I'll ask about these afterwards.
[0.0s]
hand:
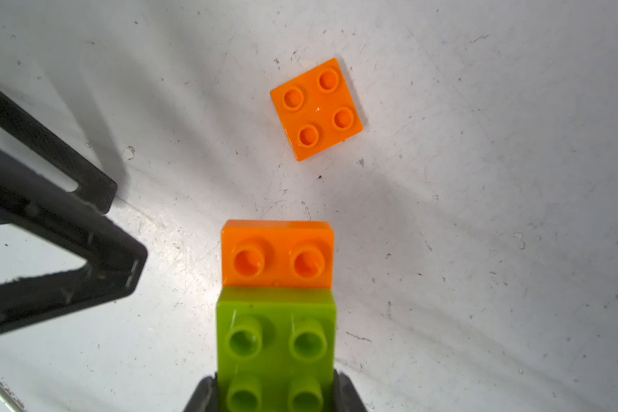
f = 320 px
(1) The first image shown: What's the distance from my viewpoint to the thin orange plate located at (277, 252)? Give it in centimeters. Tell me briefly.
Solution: The camera is 8.9 cm from the thin orange plate located at (277, 252).
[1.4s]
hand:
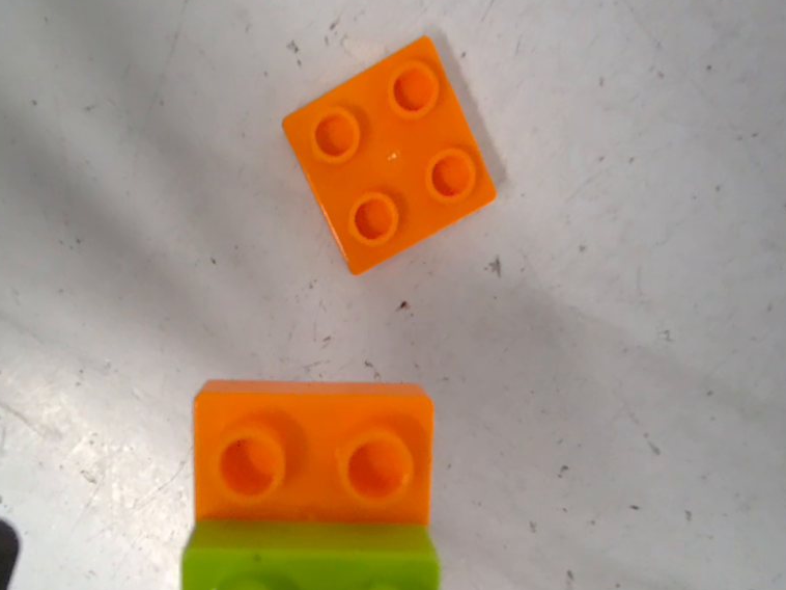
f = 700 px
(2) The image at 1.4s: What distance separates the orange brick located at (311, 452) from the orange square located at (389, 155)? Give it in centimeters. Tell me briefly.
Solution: About 6.5 cm.
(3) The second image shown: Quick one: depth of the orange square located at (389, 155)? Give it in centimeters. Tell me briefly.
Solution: Estimated at 13.4 cm.
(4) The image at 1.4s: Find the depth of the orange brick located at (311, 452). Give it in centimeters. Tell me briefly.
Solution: Estimated at 9.2 cm.
